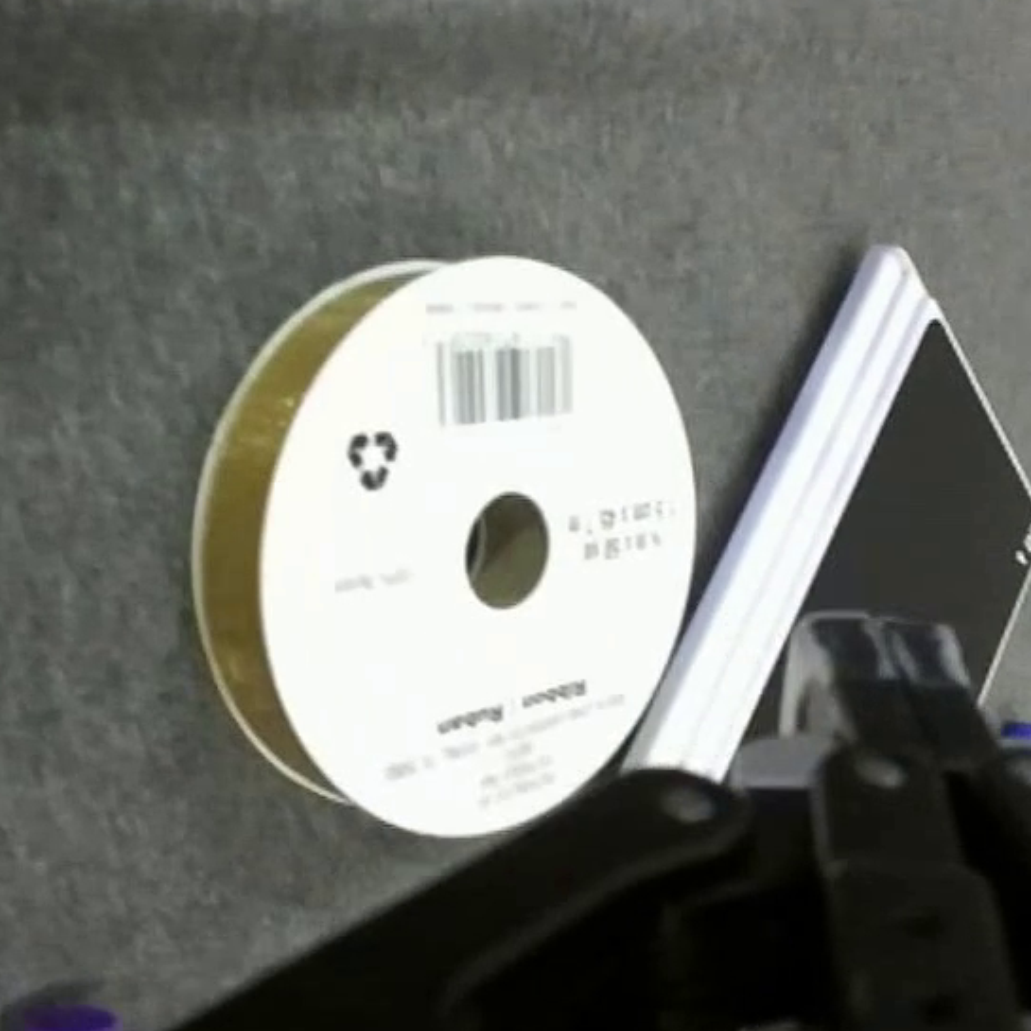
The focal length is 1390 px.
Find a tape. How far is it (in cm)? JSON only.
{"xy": [437, 551], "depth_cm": 22.9}
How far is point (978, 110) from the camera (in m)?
0.394
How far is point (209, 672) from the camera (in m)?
0.224
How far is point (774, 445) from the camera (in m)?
0.337
